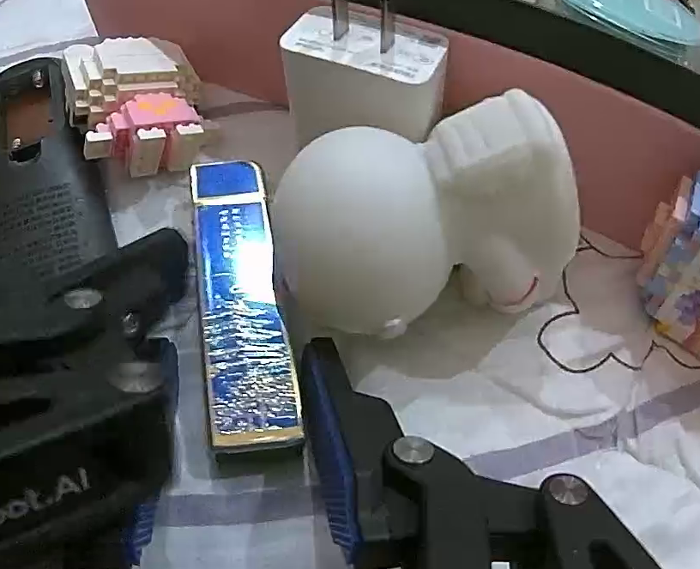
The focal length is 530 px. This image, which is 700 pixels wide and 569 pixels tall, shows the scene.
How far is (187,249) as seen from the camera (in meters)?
0.125

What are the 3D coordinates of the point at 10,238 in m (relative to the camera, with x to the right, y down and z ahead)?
(-0.091, -0.011, 0.121)

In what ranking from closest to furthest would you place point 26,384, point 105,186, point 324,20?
point 26,384, point 324,20, point 105,186

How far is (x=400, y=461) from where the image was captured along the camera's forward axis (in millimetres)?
83

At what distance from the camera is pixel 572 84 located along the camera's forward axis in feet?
0.372

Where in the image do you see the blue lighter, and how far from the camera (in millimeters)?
[243, 295], 119 millimeters

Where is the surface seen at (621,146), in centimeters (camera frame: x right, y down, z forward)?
(7.1, -3.2, 12.0)

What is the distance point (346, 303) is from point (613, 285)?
0.263ft

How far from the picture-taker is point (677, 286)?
0.114 meters

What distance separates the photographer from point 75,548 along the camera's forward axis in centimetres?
6.2

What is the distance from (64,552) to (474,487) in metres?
0.062

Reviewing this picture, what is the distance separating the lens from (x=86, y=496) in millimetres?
61

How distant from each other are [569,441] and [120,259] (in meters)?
0.111

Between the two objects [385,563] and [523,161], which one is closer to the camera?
[385,563]

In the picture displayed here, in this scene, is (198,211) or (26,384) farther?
(198,211)

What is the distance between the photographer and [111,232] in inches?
5.25

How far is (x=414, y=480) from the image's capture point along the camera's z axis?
3.14 inches

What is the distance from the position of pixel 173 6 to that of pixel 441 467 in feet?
0.519
